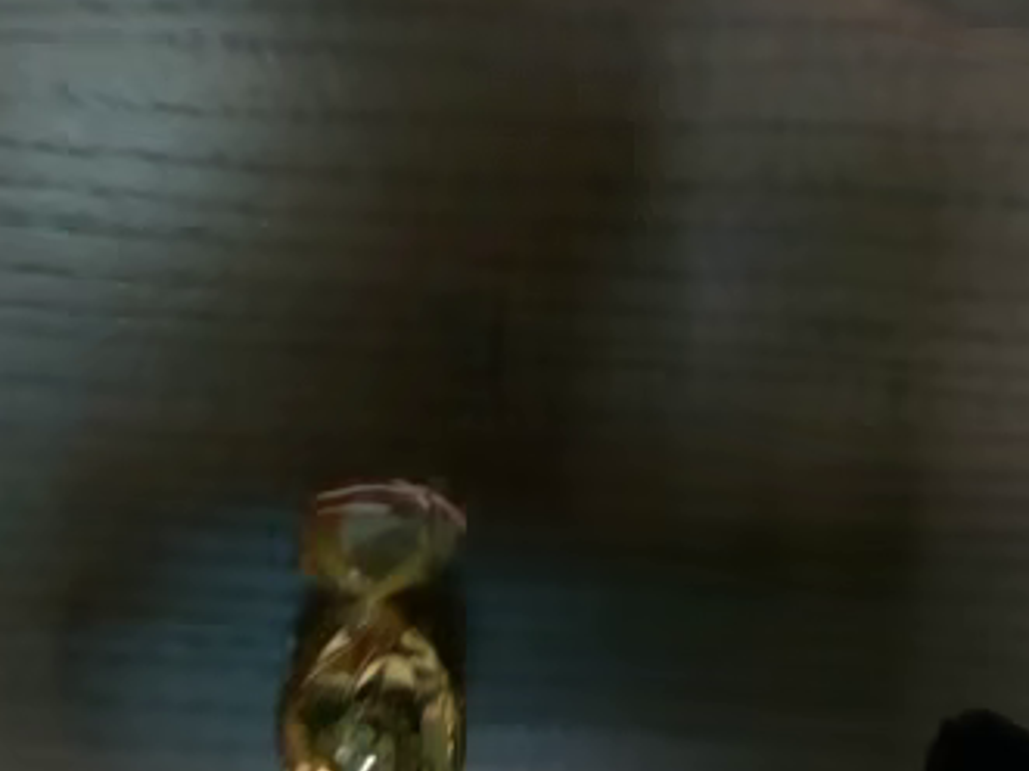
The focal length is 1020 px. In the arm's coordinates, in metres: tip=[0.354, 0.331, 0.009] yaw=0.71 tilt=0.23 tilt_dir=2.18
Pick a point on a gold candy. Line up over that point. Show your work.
Gold candy: at (368, 716)
Where the gripper would land: (461, 628)
Offset right in the picture ≈ -0.010 m
Offset up in the picture ≈ -0.006 m
Picture right, in the arm's axes = (cos(yaw), sin(yaw)) = (cos(0.71), sin(0.71)) = (0.758, 0.652)
Picture up, in the arm's axes = (-sin(yaw), cos(yaw)) = (-0.652, 0.758)
Move = offset right · picture right + offset up · picture up = -0.010 · (0.758, 0.652) + (-0.006) · (-0.652, 0.758) = (-0.004, -0.011) m
Goal = tip + move = (0.354, 0.331) + (-0.004, -0.011) = (0.350, 0.320) m
Length of the move = √((-0.004)² + (-0.011)²) = 0.012 m
Lined up already (within 0.02 m)? 0.012 < 0.02, so yes
